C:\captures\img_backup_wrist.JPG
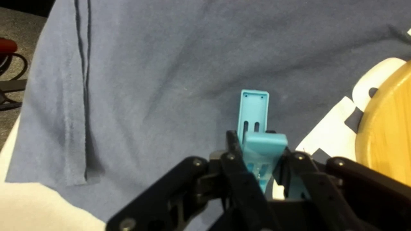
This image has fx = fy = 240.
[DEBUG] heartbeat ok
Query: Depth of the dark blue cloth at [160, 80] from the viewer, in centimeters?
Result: About 19.6 centimeters
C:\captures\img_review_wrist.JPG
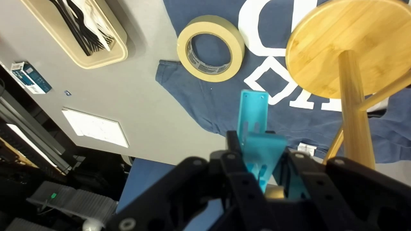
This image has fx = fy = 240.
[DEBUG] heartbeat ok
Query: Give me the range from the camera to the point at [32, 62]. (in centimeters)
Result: About 63.4 centimeters
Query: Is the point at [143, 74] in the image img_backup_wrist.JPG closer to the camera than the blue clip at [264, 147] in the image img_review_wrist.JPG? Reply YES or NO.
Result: NO
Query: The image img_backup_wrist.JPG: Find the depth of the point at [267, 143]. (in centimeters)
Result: About 13.5 centimeters
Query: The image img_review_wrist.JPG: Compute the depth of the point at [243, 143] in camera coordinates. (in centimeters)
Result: About 15.1 centimeters
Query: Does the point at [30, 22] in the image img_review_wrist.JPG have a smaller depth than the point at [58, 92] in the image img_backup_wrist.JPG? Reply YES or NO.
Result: NO
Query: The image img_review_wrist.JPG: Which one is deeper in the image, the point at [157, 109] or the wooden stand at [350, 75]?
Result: The point at [157, 109]
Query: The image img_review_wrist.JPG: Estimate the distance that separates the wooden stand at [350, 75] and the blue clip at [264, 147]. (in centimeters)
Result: About 21.0 centimeters
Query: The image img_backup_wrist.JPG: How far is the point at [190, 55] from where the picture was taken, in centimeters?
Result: About 19.0 centimeters
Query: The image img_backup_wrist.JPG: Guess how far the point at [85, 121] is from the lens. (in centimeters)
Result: About 20.9 centimeters
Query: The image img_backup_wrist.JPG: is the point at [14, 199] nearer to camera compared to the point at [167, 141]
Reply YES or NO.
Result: NO
